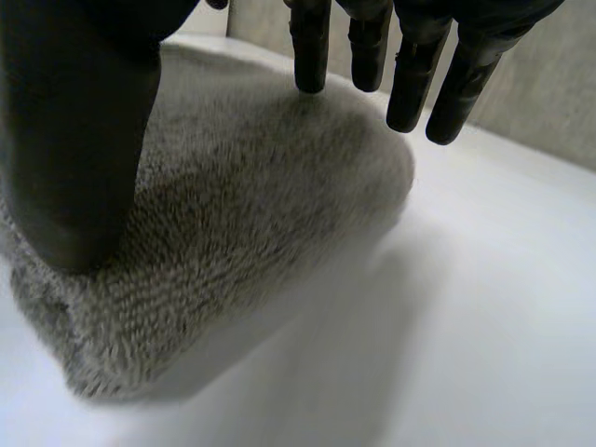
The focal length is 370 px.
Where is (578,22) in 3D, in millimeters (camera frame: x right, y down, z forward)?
(359, -250, 461)

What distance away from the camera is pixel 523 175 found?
430 millimetres

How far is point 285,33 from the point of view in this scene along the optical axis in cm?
73.9

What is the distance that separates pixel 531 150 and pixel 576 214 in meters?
0.19

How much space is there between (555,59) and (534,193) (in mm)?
225

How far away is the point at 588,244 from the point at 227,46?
67.0 cm

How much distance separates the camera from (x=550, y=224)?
0.34m

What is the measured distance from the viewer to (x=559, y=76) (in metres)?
0.49

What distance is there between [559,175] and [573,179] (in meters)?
0.02

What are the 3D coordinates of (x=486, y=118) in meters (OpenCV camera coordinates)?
(0.294, -0.156, 0.558)

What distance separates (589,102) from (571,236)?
260 millimetres

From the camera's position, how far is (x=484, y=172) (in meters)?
0.41

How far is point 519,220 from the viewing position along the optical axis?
0.34 m

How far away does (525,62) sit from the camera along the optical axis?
0.51m

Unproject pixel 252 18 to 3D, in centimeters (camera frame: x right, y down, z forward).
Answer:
(-9.0, -43.3, 78.0)

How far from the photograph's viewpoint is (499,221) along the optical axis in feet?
1.07

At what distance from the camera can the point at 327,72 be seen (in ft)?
2.30
